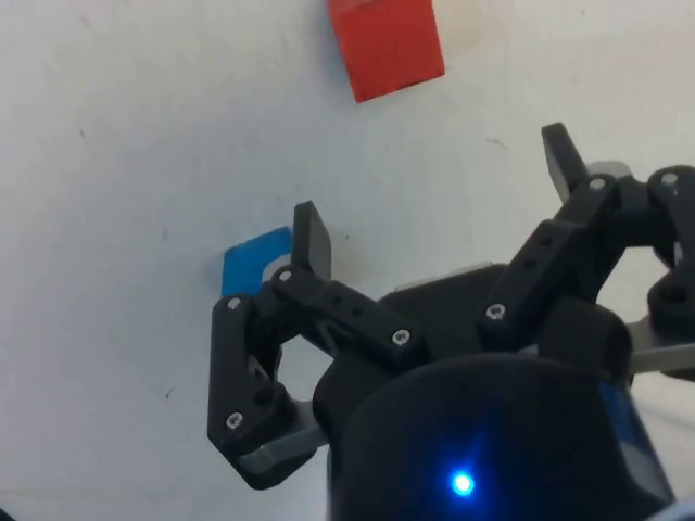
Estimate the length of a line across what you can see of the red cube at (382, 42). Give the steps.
True size ≈ 4.8 cm
Opposite edges: (341, 52), (437, 31)
Size in the image = √((437 - 341)² + (52 - 31)²) = 98 px
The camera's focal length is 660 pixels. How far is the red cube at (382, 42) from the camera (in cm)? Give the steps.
Depth = focal length × true size / size in the image = 660 × 4.8 / 98 = 32.3 cm
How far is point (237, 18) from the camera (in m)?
0.365
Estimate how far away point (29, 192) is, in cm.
42.5
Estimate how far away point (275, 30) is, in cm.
37.1
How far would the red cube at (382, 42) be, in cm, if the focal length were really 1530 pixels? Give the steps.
Depth = focal length × true size / size in the image = 1530 × 4.8 / 98 = 74.9 cm
